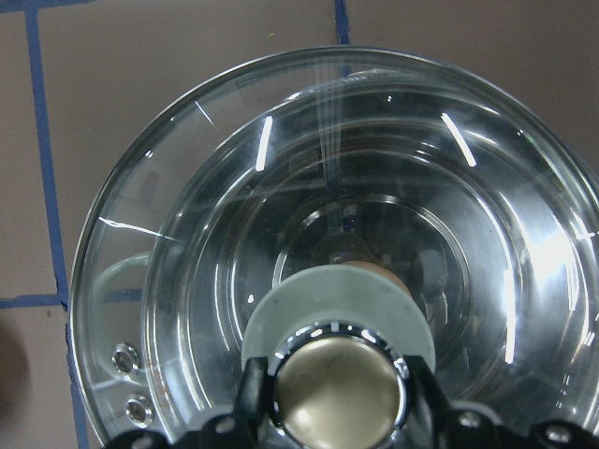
[request] Let me know the depth of the surface at <79, 90>. Reply in plain English.
[reply] Looks like 34 cm.
[request] From the camera's viewpoint, is the surface at <219, 177> closer in than the surface at <237, 290>?
[reply] Yes
[request] camera to the surface at <465, 337> distance pls
Reply in plain English.
[reply] About 27 cm.
